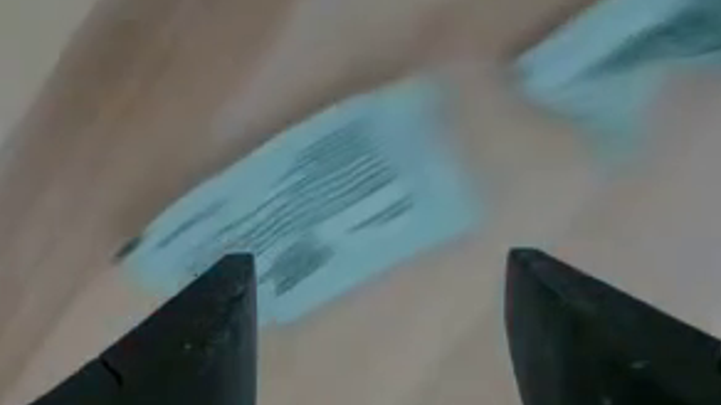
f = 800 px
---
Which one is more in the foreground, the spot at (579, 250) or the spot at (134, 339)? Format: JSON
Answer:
{"result": "spot at (134, 339)"}
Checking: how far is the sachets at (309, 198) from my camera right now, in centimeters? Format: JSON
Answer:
{"result_cm": 15.6}
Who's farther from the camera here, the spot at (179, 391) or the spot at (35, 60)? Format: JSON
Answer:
{"result": "spot at (35, 60)"}
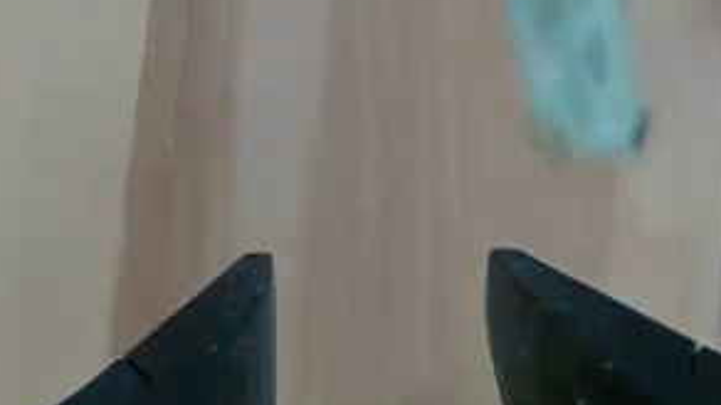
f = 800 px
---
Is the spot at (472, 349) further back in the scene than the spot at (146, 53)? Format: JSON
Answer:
{"result": true}
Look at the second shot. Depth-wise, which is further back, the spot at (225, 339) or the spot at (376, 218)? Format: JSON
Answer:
{"result": "spot at (376, 218)"}
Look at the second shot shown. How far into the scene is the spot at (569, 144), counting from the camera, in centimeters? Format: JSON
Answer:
{"result_cm": 24.9}
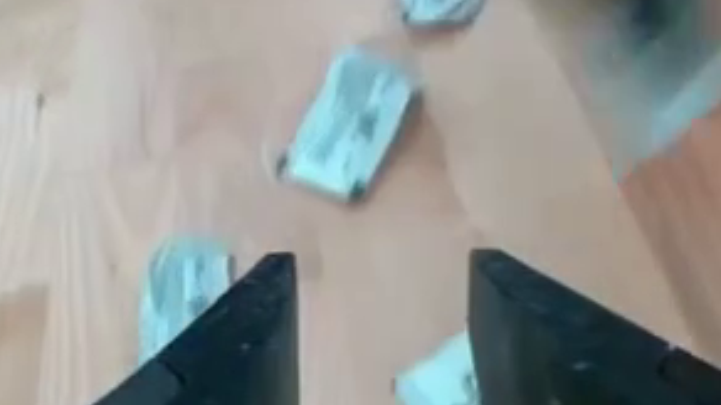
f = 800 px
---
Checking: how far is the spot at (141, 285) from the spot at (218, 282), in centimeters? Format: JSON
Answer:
{"result_cm": 2.9}
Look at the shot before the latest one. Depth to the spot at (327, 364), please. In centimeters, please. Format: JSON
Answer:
{"result_cm": 21.8}
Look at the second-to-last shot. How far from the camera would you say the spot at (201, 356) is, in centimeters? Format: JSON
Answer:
{"result_cm": 7.5}
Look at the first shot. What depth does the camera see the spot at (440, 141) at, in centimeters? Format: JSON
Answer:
{"result_cm": 15.9}
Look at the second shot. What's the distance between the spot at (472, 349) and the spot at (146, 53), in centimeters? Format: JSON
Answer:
{"result_cm": 12.3}
